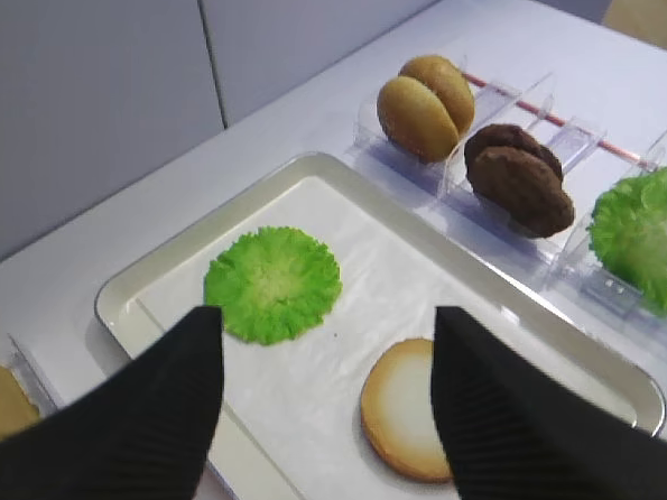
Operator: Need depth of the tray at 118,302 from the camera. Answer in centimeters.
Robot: Around 46.1 cm.
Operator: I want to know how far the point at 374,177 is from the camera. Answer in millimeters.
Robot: It's roughly 546 mm from the lens.
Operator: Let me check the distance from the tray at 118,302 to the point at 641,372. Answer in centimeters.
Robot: Around 40.0 cm.
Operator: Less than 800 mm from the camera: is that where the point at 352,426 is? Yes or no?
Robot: yes
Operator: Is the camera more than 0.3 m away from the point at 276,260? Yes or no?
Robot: yes
